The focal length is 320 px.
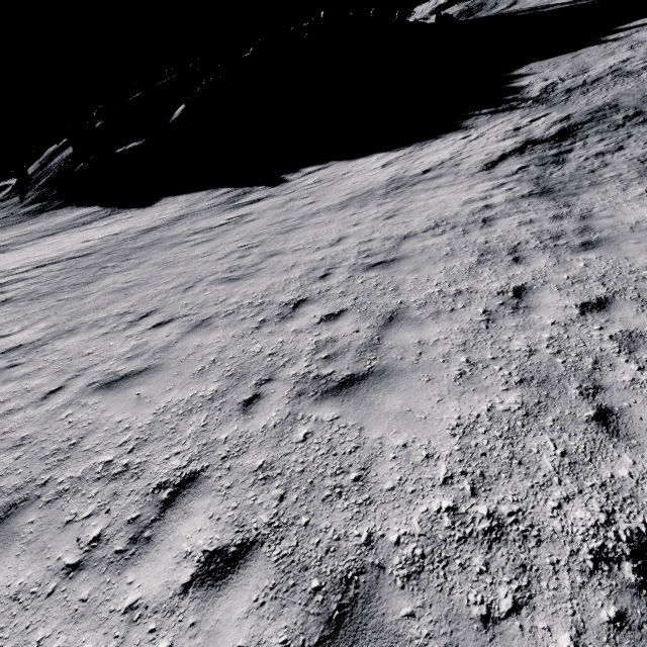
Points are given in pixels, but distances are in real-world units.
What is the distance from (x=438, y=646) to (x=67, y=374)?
7284 millimetres

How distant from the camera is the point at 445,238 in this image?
27.6 ft

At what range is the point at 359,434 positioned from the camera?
3.76 metres

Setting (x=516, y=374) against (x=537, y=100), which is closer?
(x=516, y=374)

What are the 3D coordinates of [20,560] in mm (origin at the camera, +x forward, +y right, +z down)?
(3275, -3066, 2400)

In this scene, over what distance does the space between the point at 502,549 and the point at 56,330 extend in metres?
10.6

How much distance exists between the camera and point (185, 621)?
2.56m

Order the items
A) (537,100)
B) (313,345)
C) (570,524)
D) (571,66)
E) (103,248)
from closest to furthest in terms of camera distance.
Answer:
(570,524), (313,345), (103,248), (537,100), (571,66)

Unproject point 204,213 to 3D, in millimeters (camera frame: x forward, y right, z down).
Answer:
(19625, -7206, -6654)

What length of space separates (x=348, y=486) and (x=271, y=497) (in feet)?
2.61

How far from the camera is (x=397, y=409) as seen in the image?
3.95m

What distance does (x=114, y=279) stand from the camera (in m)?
11.7

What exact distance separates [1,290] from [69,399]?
12.7m

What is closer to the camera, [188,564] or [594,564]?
[594,564]

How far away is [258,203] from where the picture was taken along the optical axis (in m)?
18.6

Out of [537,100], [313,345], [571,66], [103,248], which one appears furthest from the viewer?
[571,66]

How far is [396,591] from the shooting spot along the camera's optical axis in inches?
96.5

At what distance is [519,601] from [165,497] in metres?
3.37

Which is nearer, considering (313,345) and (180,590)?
(180,590)

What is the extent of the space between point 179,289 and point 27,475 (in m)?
5.88

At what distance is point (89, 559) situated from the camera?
124 inches

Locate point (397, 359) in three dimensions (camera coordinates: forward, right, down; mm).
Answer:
(4758, 1093, 528)

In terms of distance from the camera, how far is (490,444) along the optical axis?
3.32m
